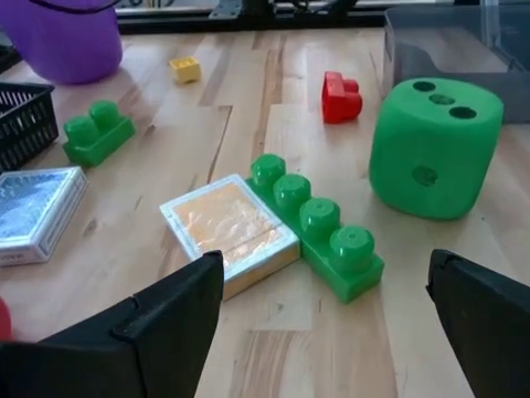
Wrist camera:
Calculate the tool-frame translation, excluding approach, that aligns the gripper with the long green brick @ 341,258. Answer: The gripper should go 1.6 cm to the right and 4.7 cm down.
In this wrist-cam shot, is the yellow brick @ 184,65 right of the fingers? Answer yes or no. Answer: no
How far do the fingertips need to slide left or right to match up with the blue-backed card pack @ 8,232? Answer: Around 21.4 cm to the left.
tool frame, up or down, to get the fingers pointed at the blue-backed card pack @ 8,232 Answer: Go down.
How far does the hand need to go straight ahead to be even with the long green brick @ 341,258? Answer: About 9.0 cm along the axis.
